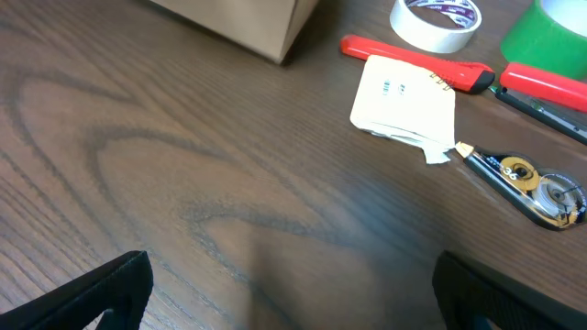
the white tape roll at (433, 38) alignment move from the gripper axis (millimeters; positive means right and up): [141, 63]
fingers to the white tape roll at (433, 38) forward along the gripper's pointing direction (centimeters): 25.1
